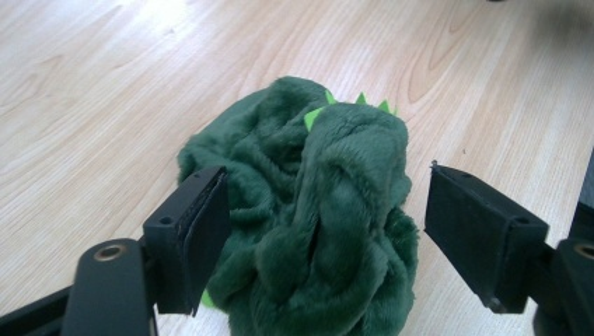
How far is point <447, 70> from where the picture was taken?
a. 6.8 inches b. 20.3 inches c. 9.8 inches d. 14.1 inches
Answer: c
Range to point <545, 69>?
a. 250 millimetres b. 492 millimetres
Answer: a
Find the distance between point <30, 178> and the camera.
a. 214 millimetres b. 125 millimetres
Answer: a
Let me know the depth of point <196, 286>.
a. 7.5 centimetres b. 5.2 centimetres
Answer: a
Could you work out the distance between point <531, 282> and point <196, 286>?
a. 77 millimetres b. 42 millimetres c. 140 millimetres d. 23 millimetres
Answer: a
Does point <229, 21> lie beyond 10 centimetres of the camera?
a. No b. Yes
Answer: b
